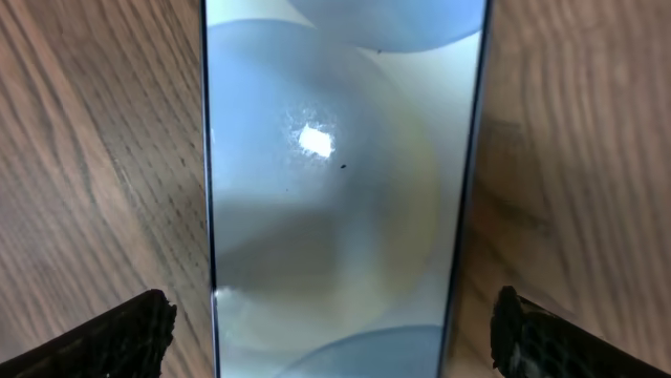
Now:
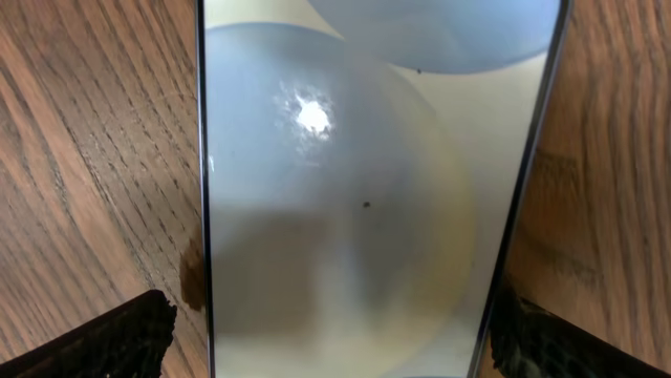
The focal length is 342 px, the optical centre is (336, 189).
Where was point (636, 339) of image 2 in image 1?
[593, 286]
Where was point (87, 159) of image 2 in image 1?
[108, 144]
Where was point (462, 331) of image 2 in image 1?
[436, 279]
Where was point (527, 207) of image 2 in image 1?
[484, 167]
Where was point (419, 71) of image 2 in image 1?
[380, 52]
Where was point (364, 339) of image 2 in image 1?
[349, 291]
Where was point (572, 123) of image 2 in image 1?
[513, 92]
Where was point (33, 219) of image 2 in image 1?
[59, 200]
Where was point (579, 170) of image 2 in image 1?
[524, 132]
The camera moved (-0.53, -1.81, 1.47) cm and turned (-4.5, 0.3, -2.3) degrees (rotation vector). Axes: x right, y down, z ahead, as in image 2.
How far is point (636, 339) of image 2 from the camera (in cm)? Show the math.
In image 1: (593, 286)
Lens distortion: small
Without the rotation = (593, 286) rotated by (4.5, -0.3, 2.3) degrees = (582, 267)
Shift in y = 267 - 339 = -72 px
Pixels from centre = 267 - 189 = 78 px
Depth = (focal length * move down - pixels from centre * move ahead) / shift = (342 * (-1.81) - 78 * 1.47) / (-72) = (-619.02 - 114.66) / (-72) = -733.68 / (-72) = 10.2 cm
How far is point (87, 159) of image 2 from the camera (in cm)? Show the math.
In image 1: (108, 144)
Lens distortion: small
Without the rotation = (108, 144) rotated by (4.5, -0.3, 2.3) degrees = (105, 107)
Shift in y = 107 - 159 = -52 px
Pixels from centre = 107 - 189 = -82 px
Depth = (focal length * move down - pixels from centre * move ahead) / shift = (342 * (-1.81) - (-82) * 1.47) / (-52) = (-619.02 - (-120.54)) / (-52) = -498.48 / (-52) = 9.6 cm
